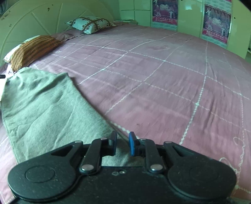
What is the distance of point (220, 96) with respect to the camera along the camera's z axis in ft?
0.871

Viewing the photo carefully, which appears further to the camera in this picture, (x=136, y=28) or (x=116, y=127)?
(x=136, y=28)

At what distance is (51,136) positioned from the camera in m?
0.208

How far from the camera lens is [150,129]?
0.216 meters

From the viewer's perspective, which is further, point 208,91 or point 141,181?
point 208,91

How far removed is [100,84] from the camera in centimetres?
32.6

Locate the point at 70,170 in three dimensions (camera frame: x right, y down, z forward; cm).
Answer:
(-2.8, 3.3, 5.1)

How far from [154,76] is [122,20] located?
1.657 metres

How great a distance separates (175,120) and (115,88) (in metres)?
0.173

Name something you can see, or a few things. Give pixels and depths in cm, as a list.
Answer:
- pink bedspread (156, 75): 34.2 cm
- grey-green pants (47, 106): 26.9 cm

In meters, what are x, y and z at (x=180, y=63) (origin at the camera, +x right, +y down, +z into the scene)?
(0.222, -0.168, 0.395)

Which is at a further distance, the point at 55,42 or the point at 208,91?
the point at 55,42

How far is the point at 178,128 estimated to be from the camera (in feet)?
0.695

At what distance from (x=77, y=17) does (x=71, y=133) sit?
4.807 ft

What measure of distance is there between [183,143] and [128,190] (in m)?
0.185

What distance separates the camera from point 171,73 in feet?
1.147

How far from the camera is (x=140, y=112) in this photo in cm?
24.7

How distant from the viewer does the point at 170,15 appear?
1169mm
